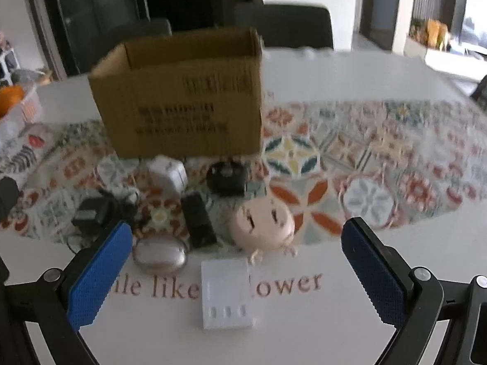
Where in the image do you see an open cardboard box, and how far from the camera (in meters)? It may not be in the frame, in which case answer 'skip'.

x=183, y=99, 0.32 meters

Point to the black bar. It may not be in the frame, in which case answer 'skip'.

x=198, y=227

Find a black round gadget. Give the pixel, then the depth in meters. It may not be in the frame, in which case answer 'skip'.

x=228, y=179, 0.32 meters

